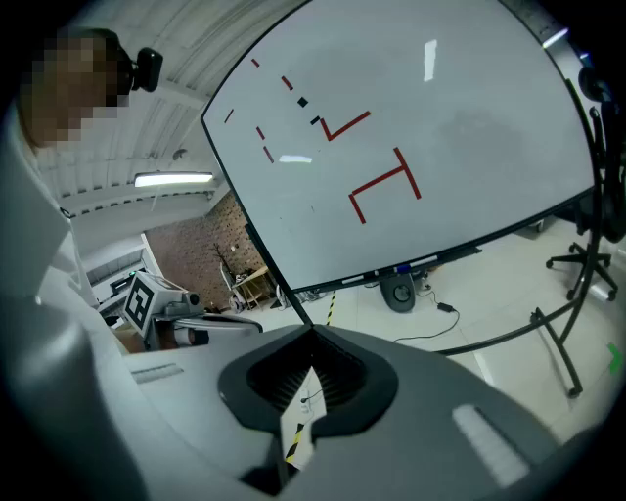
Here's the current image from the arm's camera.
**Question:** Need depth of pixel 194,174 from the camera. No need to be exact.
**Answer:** 163 cm

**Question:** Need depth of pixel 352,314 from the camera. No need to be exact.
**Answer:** 158 cm

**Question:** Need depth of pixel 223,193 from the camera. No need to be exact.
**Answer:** 239 cm

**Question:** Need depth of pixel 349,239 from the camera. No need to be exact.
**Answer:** 39 cm

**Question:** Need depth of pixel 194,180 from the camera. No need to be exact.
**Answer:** 179 cm

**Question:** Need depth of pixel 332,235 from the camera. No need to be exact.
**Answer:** 41 cm

